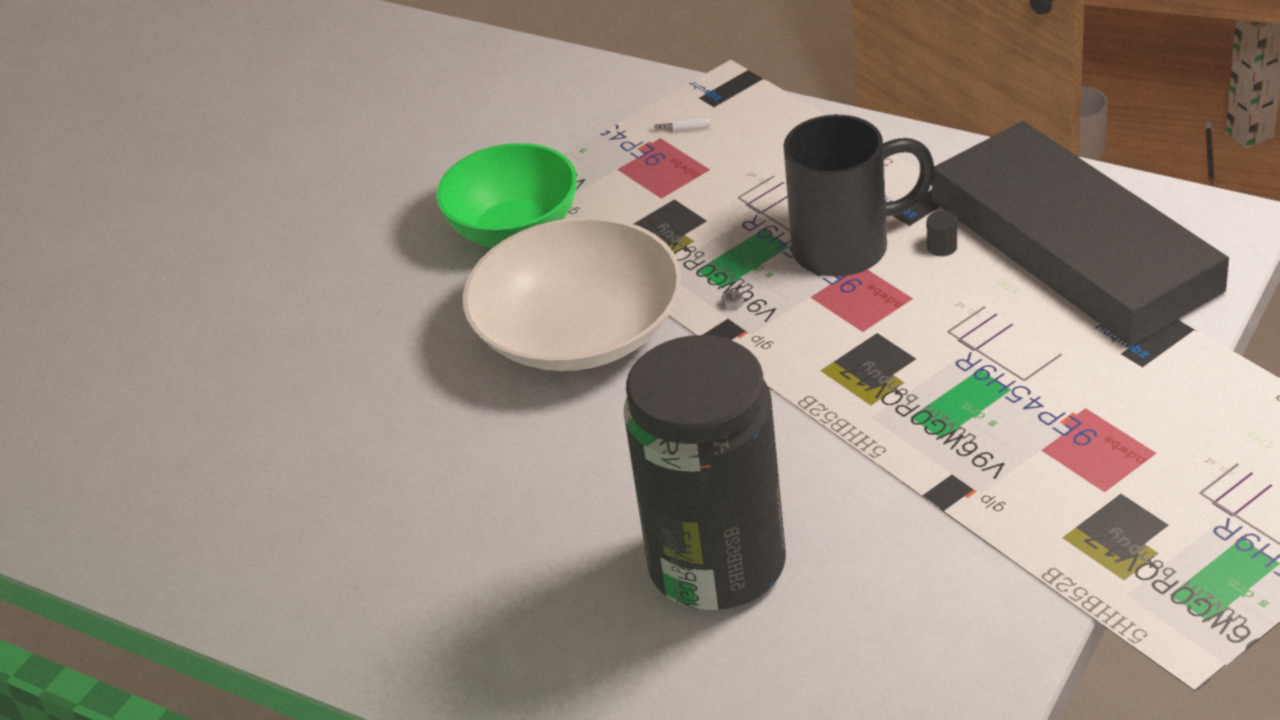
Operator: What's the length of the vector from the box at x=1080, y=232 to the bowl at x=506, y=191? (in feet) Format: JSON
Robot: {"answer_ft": 1.3}
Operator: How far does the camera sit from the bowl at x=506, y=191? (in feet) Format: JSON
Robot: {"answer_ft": 5.1}
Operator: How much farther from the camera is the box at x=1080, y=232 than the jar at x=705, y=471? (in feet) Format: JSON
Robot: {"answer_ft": 0.8}
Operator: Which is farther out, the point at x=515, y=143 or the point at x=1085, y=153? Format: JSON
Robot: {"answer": "point at x=1085, y=153"}
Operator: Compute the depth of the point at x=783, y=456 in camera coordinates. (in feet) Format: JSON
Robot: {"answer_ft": 4.4}
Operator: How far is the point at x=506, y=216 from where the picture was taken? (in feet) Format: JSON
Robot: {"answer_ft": 5.0}
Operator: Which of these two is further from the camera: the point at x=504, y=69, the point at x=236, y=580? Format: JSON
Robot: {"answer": "point at x=504, y=69"}
